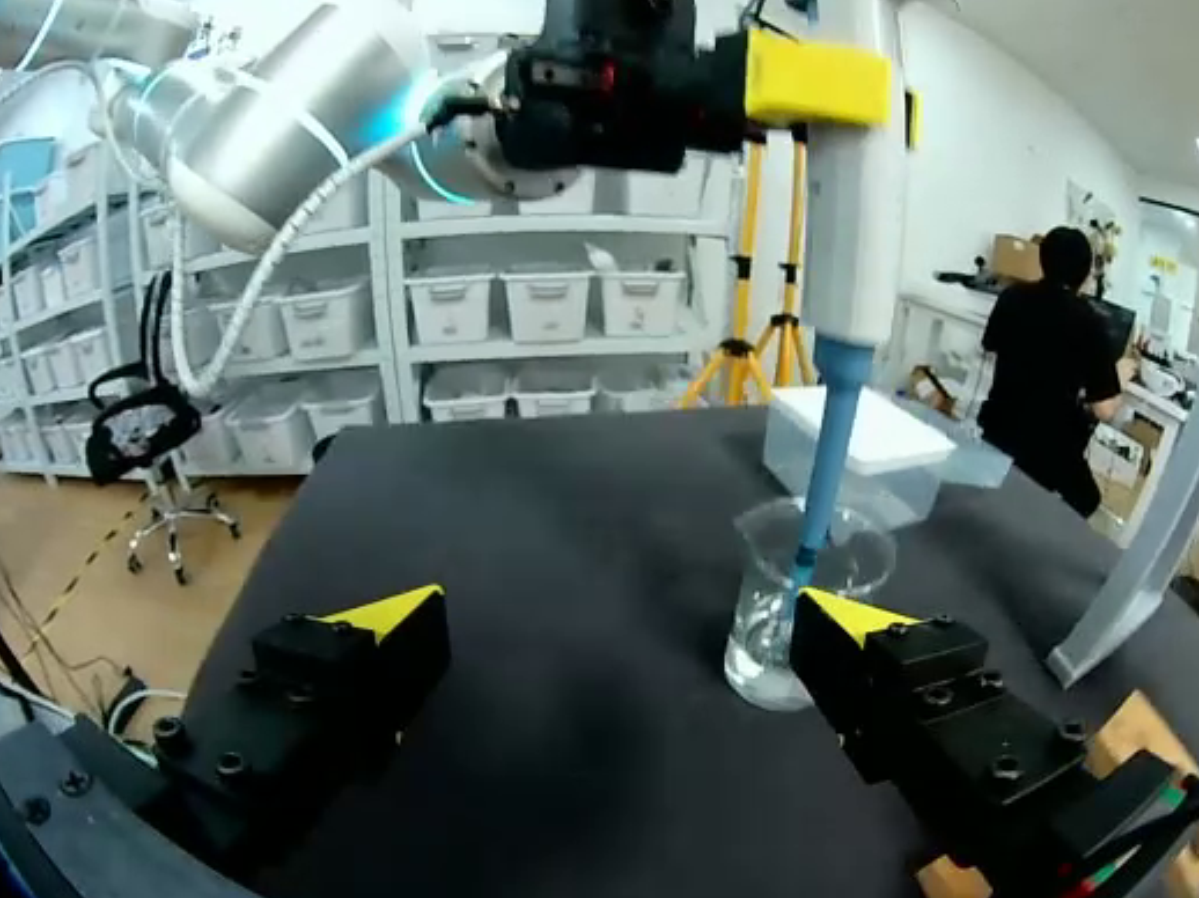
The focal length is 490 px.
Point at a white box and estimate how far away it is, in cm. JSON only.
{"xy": [549, 297], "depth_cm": 149.9}
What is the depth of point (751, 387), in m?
2.246
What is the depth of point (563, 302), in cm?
151.7
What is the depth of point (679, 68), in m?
0.134
